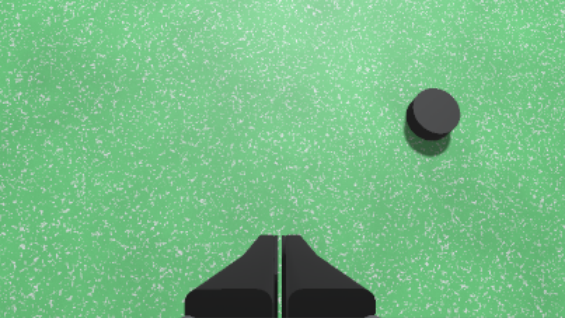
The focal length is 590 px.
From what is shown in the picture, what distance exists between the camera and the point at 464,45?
1.341 ft

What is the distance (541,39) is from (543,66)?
2.2 centimetres

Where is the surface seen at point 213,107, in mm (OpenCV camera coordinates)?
(-42, -32, 366)

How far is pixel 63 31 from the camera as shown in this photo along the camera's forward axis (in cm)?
36.7

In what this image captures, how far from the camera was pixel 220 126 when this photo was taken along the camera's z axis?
1.189 ft

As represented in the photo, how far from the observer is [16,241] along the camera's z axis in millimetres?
324

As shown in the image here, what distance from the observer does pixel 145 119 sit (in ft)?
1.170

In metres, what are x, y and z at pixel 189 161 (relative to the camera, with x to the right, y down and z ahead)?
(-0.055, 0.001, 0.353)

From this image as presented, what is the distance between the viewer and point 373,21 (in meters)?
0.404

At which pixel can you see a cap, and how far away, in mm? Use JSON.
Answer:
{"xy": [432, 114], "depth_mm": 372}

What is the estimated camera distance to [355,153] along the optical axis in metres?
0.370

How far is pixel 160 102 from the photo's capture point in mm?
362
